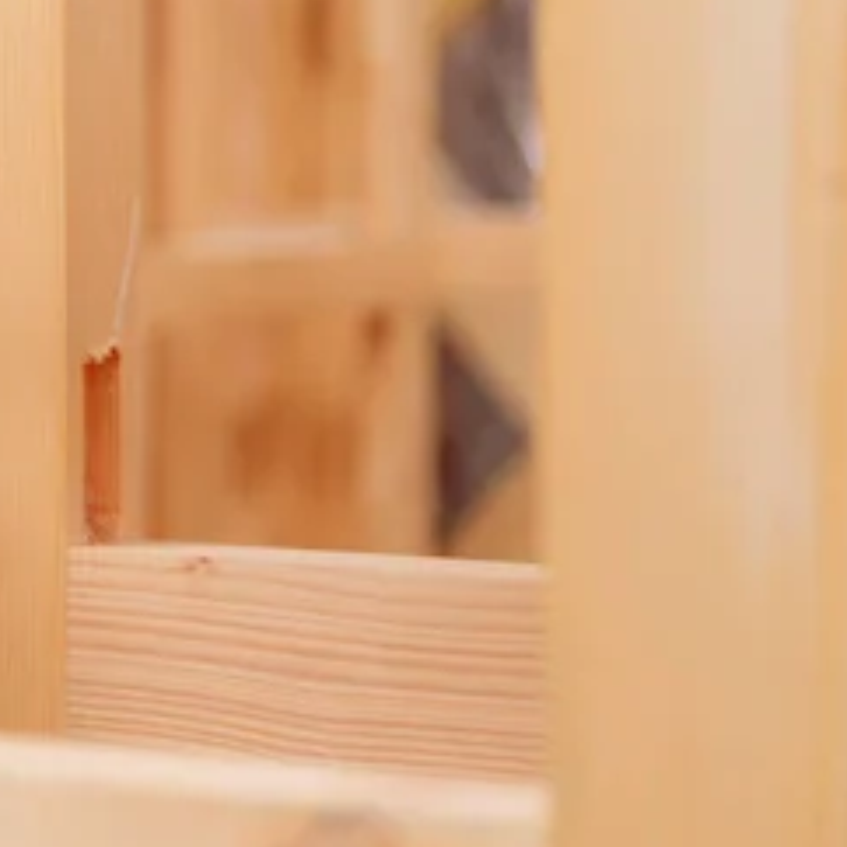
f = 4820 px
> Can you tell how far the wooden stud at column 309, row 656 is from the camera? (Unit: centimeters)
188.8 centimeters or so.
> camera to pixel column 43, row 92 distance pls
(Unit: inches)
About 77.5 inches from the camera.
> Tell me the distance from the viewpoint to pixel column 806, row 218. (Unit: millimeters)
Depth: 1368 millimeters.
